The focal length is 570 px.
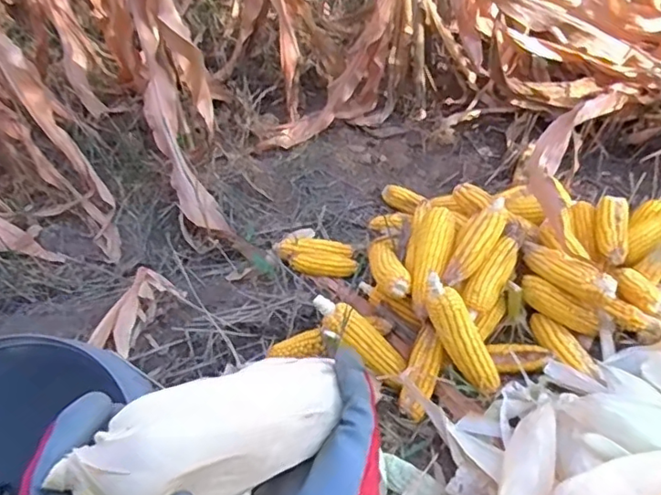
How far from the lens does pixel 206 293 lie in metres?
1.15

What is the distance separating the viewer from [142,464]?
0.29m

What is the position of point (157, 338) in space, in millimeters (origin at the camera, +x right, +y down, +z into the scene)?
(-317, 167, 1057)

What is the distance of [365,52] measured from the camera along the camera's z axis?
1.38 metres

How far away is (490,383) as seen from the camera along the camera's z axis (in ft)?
2.91

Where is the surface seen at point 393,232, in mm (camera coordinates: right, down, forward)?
(123, -29, 1117)

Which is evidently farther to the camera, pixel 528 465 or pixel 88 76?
pixel 88 76

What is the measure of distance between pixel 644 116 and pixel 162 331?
1.15 meters

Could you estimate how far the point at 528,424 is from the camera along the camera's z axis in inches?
31.11

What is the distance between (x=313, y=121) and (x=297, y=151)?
0.12 meters

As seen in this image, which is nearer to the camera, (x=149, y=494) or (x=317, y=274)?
(x=149, y=494)

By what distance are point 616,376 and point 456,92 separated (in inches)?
41.62

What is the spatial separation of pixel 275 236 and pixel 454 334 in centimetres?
47.3

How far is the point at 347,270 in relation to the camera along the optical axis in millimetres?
1111

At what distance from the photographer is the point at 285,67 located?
1512mm

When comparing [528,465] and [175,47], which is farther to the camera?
[175,47]

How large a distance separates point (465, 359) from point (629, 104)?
788 mm

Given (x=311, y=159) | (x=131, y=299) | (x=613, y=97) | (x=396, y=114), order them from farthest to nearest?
(x=396, y=114), (x=311, y=159), (x=613, y=97), (x=131, y=299)

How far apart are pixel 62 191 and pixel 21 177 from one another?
6.25 inches

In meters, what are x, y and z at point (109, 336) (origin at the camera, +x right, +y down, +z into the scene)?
(-0.393, 0.158, 1.027)

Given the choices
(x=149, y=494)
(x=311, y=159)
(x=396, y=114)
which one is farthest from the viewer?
(x=396, y=114)

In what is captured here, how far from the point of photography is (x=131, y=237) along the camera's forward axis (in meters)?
1.28

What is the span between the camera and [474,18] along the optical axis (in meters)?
1.30
